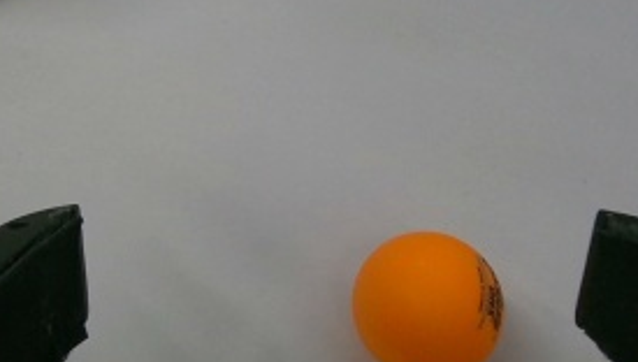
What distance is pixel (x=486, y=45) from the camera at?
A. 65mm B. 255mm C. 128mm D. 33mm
B.
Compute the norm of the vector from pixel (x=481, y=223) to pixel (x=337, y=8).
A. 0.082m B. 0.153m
B.
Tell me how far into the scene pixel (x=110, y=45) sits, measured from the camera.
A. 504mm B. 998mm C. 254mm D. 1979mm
C.
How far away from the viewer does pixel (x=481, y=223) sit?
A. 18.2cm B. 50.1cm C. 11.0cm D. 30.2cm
A.
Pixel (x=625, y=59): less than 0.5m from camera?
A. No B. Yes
B.
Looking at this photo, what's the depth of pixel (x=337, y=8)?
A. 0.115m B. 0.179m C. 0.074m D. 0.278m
D.
